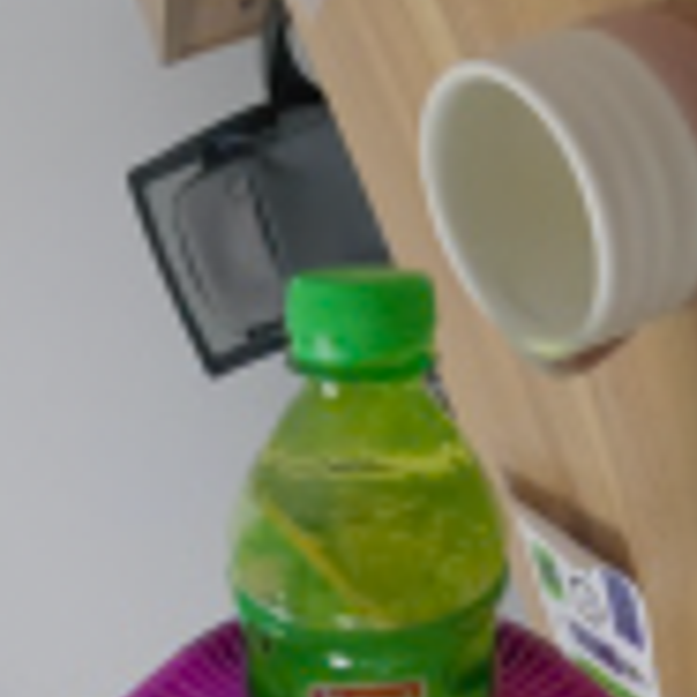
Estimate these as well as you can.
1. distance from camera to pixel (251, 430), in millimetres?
1503 millimetres
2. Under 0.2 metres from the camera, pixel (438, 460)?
yes
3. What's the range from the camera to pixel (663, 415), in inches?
9.7 inches
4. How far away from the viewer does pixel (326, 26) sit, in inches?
15.1 inches
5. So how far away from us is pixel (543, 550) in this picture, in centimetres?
41.4 centimetres
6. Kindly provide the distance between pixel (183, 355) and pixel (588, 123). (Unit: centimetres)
140.2 centimetres
